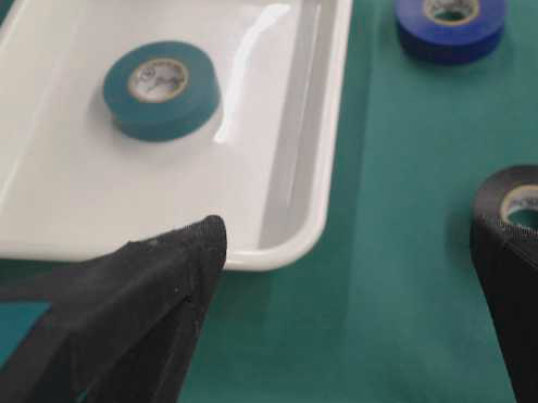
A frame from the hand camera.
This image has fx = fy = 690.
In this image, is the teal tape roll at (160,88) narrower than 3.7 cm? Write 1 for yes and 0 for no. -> 0
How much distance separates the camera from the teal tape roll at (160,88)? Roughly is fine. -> 17 in
